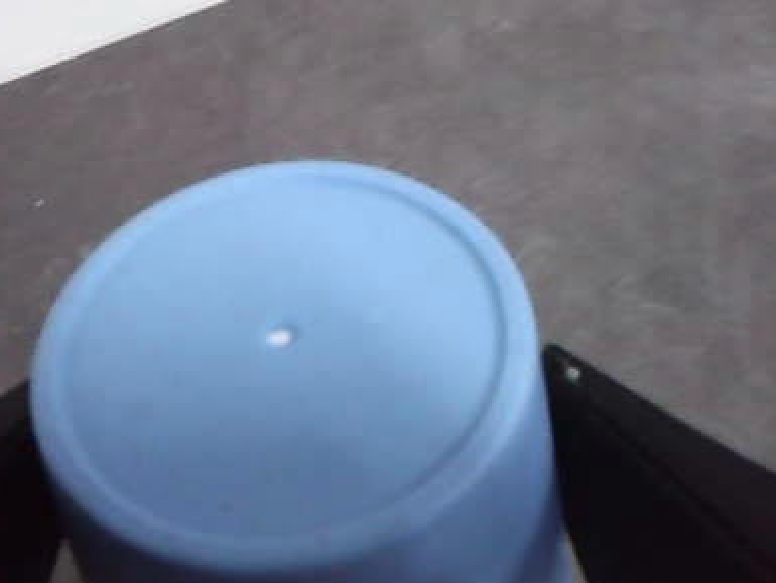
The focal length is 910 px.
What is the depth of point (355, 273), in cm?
10.5
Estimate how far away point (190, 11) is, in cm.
70.2
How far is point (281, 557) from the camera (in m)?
0.084
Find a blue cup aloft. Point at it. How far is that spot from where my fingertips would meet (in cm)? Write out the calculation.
Where the fingertips would meet: pixel (312, 379), depth: about 13.3 cm
Blue cup aloft: pixel (287, 390), depth: about 9.6 cm
Forward = object depth - fingertip depth = 9.6 - 13.3 = -3.7 cm
Right of the fingertips: about -0.3 cm
Down from the fingertips: about -0.6 cm
Straight-line distance = sqrt(forward^2 + right^2 + down^2) = sqrt((-3.7)^2 + (-0.3)^2 + (-0.6)^2) = 3.8 cm
